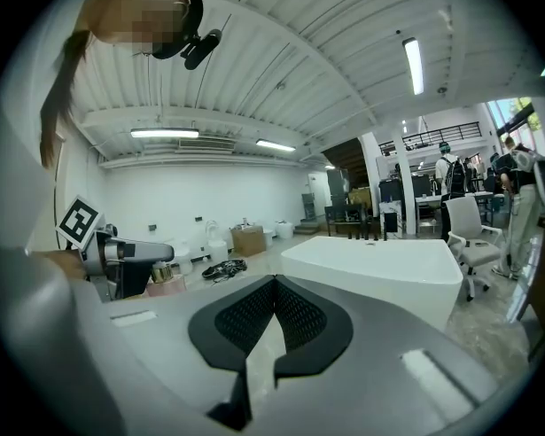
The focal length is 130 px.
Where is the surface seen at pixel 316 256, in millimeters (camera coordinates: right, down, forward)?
(403, 355, 1176)

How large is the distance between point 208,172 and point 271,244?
8.525ft

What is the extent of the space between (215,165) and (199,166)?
43.3 centimetres

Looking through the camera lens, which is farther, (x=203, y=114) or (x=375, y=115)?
(x=375, y=115)

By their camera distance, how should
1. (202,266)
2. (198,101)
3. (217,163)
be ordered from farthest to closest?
1. (217,163)
2. (202,266)
3. (198,101)

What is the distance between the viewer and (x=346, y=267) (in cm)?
86.3

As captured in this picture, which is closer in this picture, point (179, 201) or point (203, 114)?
point (203, 114)

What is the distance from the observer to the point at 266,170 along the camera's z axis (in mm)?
4331

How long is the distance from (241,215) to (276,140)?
2.31 m

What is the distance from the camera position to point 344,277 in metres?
0.83

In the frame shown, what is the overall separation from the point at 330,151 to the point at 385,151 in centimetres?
530.5

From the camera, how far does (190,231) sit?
3024 mm

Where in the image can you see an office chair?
[471,222]

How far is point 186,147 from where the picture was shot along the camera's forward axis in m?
2.36

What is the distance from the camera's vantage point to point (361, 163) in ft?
12.65

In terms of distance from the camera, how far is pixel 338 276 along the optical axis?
86.8 centimetres

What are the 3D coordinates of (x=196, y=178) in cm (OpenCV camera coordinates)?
(-195.9, -99.4, 311.9)

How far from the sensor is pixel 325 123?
8.620 ft
